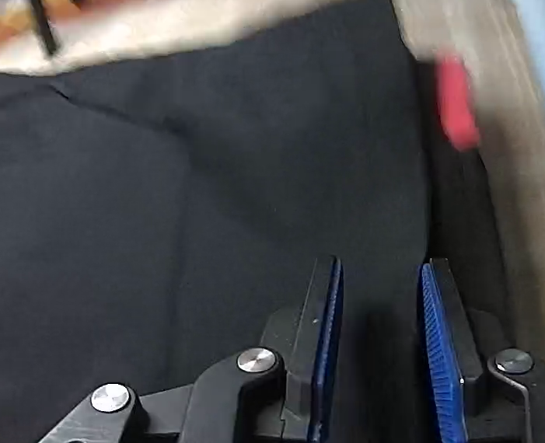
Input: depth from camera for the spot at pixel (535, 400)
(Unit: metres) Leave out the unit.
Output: 0.066
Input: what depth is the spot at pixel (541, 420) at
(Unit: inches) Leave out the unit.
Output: 2.4
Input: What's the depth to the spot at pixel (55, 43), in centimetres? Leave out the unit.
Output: 32.2
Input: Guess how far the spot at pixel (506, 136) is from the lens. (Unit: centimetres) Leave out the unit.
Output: 16.4
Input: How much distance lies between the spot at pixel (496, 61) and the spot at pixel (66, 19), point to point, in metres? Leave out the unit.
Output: 0.332
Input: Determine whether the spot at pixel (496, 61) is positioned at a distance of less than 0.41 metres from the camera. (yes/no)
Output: yes
